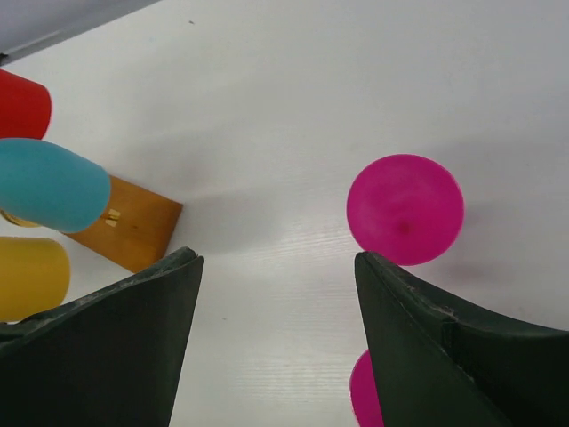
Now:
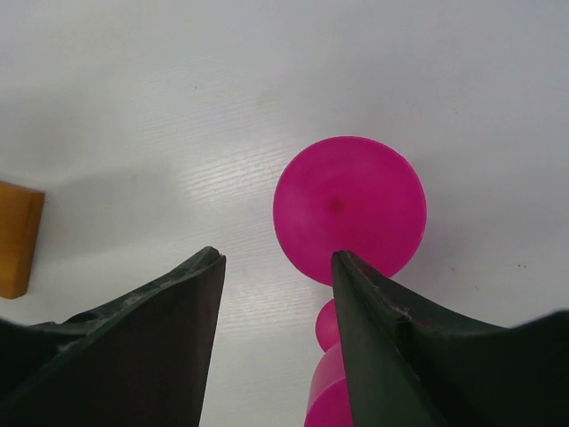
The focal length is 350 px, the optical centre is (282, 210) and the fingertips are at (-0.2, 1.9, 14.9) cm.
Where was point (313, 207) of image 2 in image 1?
[382, 223]
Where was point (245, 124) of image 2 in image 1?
[337, 166]
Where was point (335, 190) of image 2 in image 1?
[400, 207]
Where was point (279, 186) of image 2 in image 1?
[353, 195]
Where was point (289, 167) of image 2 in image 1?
[360, 178]
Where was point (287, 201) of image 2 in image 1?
[360, 210]
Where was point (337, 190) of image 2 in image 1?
[401, 208]
